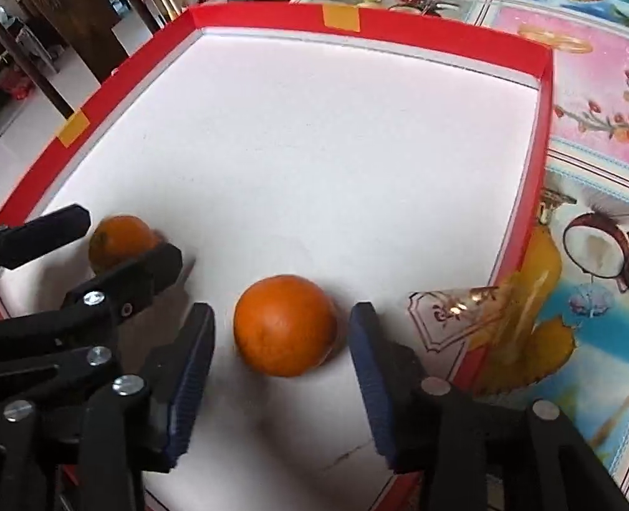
The estimated depth of the surface at <214, 181> from the camera is 18.0 cm.
From the lens, the surface at <540, 244> is about 13.5 cm away.
Of the pair the surface at <300, 323> and the surface at <53, 68>, the one farther out is the surface at <53, 68>.
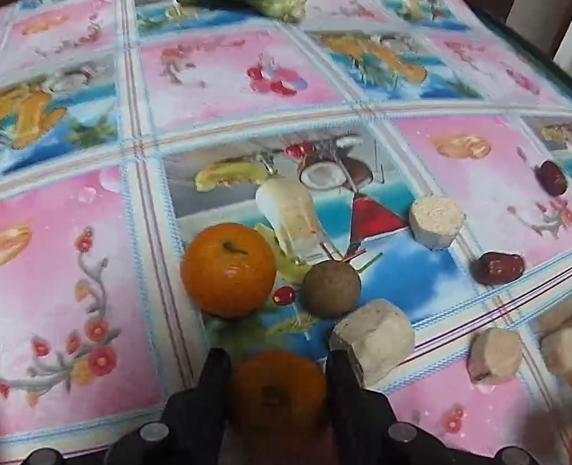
The estimated depth of the surface at <354, 355> from the camera is 11.9 cm.
From the lens, the surface at <117, 306> is about 14.2 cm away.
Of the pair the surface at <322, 199> and the surface at <54, 300>, the one farther out is the surface at <322, 199>.
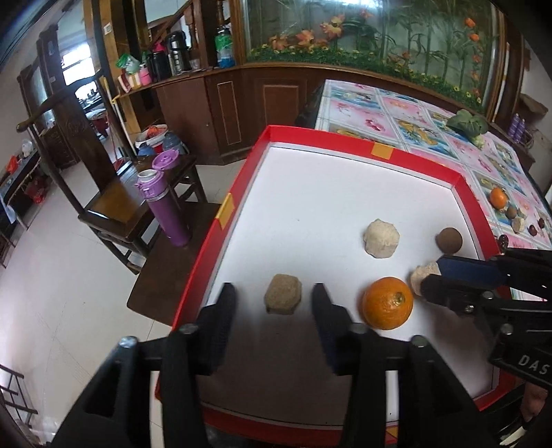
The estimated depth of the surface at <361, 143> from the camera is 21.0 cm.
From the lens, the surface at <255, 229> is about 16.1 cm away.
Of the pair the surface at <391, 303> and the surface at <154, 141>, the one farther out is the surface at <154, 141>.
